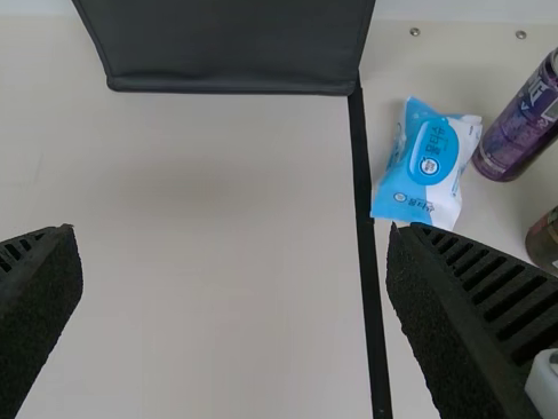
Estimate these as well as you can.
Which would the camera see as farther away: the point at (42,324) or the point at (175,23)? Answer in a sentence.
The point at (175,23) is deeper.
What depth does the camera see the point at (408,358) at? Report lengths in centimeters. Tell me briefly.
Roughly 42.3cm.
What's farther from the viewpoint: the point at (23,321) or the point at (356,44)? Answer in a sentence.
The point at (356,44) is further.
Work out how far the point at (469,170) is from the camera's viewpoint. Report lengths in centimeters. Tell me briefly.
About 51.4cm.
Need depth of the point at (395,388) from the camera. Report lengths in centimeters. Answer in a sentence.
I'd say 41.1cm.
